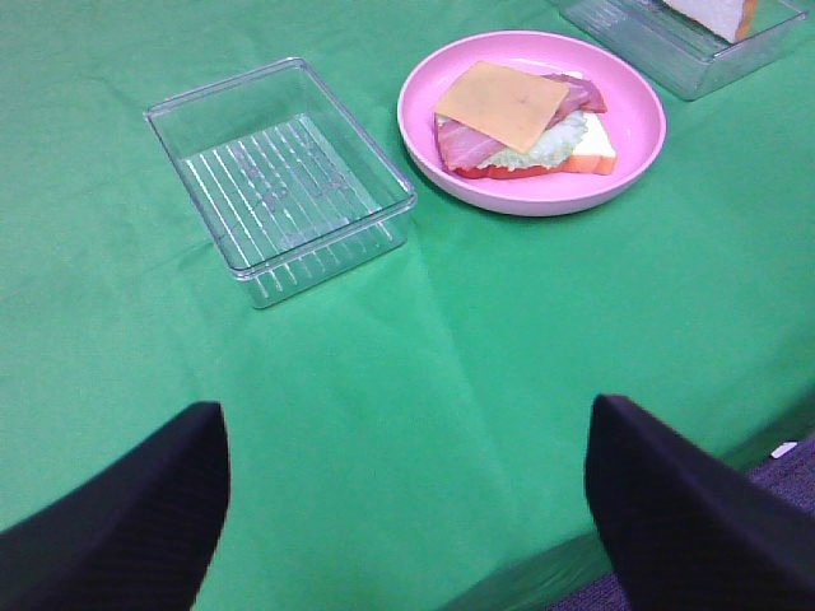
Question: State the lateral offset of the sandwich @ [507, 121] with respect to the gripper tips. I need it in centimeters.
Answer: right 8.5

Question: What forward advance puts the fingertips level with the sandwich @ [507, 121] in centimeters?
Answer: 40.0

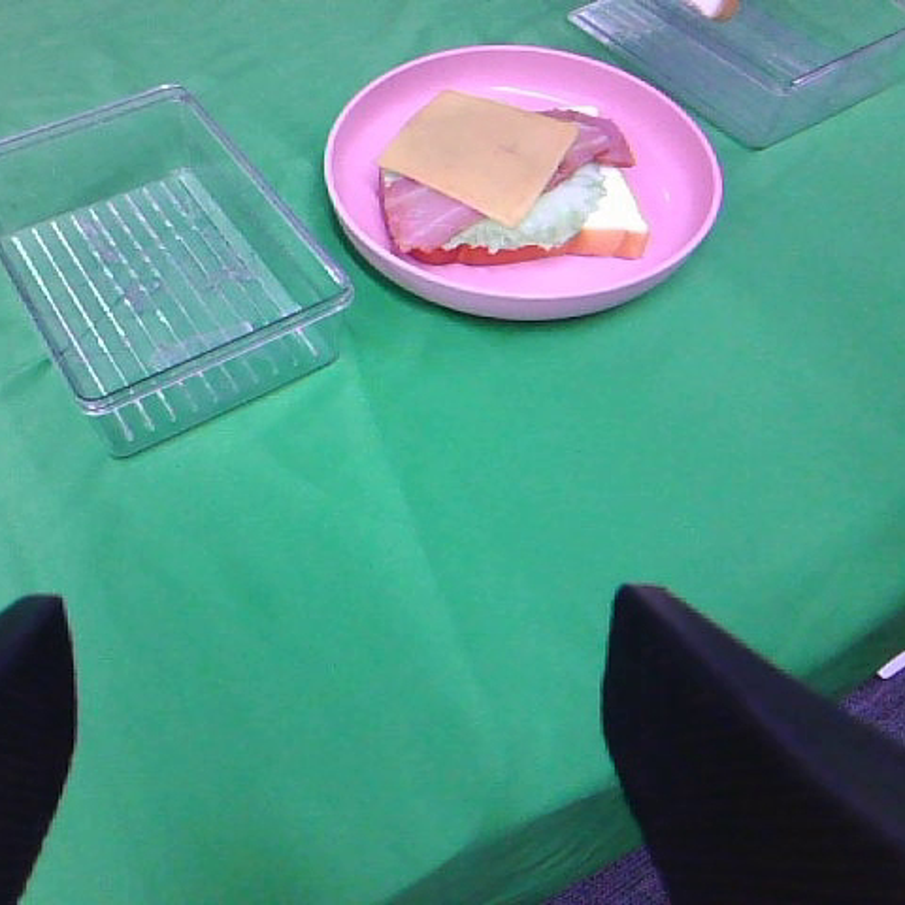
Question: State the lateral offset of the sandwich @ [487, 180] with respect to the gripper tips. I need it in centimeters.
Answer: right 8.5

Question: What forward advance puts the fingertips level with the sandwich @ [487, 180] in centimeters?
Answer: 39.9

